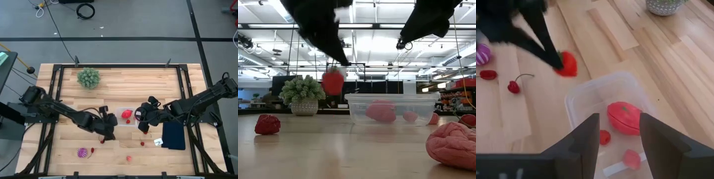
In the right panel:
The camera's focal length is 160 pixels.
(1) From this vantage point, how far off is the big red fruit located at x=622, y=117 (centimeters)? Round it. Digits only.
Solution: 24
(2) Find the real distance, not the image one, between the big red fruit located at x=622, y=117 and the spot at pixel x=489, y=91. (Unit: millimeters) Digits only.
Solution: 284
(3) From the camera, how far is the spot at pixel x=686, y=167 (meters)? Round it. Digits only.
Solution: 0.05
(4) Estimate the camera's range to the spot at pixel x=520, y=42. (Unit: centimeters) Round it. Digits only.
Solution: 18
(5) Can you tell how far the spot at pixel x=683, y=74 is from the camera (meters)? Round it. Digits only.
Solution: 0.32
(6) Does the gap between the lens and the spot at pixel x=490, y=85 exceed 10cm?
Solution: Yes
